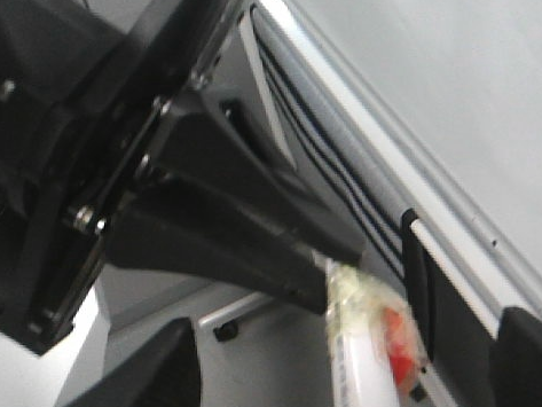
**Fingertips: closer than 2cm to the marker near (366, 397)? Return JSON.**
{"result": true}

